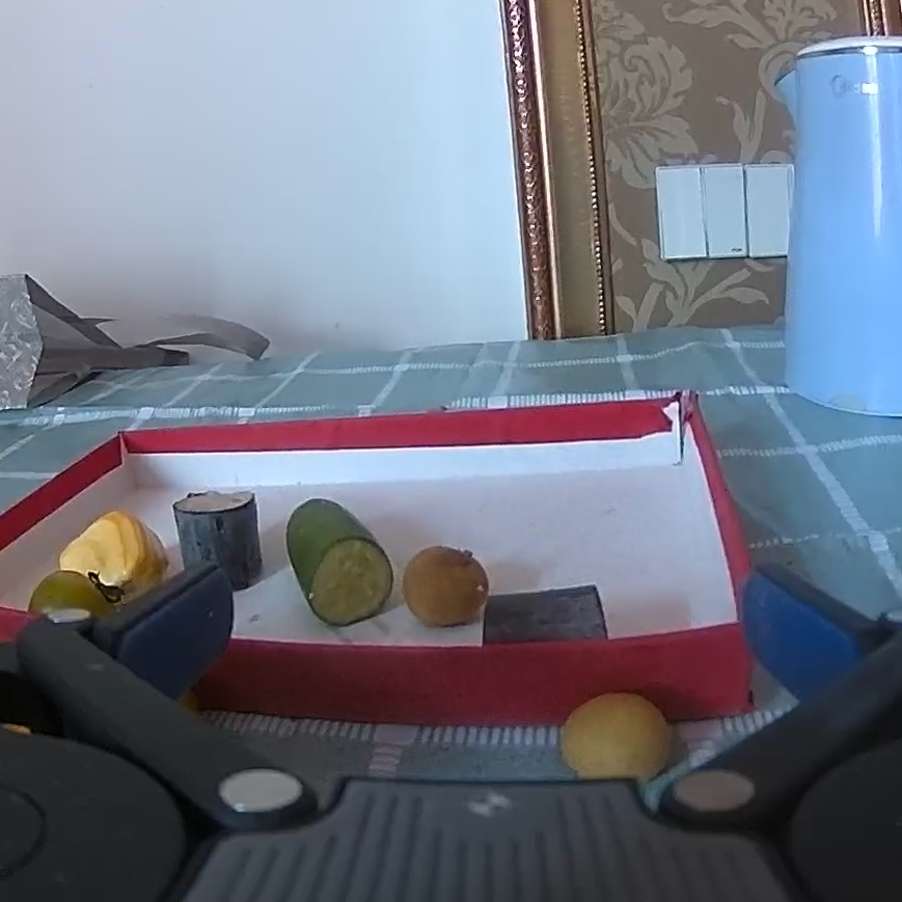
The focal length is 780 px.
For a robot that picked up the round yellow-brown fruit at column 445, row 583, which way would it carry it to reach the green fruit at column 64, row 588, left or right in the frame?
left
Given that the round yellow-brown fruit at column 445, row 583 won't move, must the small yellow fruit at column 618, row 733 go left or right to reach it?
left
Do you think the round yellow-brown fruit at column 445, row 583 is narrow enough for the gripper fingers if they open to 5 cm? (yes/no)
yes
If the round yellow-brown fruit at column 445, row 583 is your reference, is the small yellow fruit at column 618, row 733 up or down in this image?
down
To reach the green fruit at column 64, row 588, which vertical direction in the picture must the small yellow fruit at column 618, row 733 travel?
up
